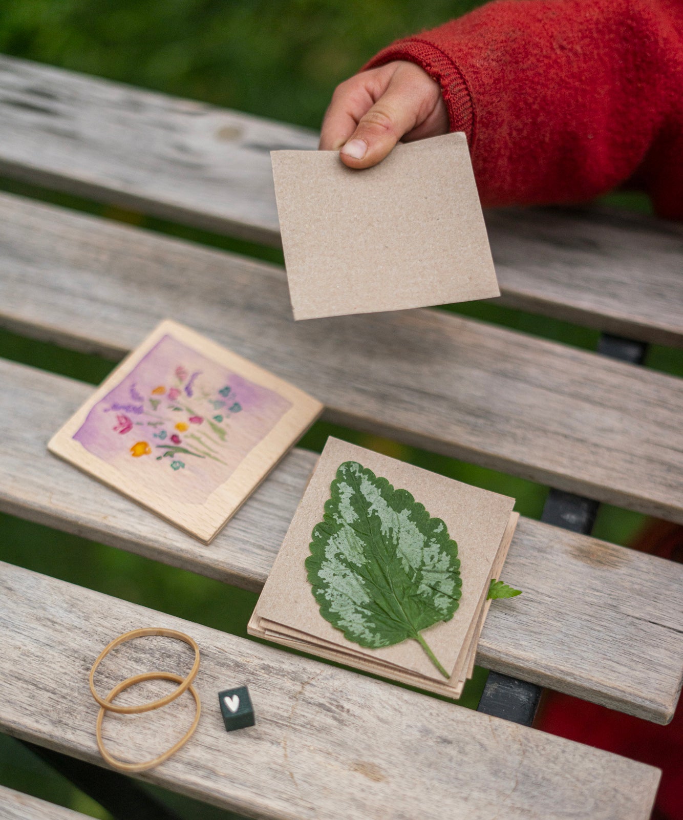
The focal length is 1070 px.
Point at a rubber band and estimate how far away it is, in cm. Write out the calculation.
Position in the image: (152, 702)
Edge pixels: (94, 698), (196, 644)
Span in the image = √((196 − 94)² + (698 − 644)²) = 115 px
Real span ≈ 4.8 cm
Distance = focal length × real span ÷ span in the image = 1070 × 4.8 ÷ 115 = 44.7 cm
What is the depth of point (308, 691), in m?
0.449
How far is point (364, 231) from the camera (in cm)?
46.7
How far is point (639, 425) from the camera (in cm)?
51.1
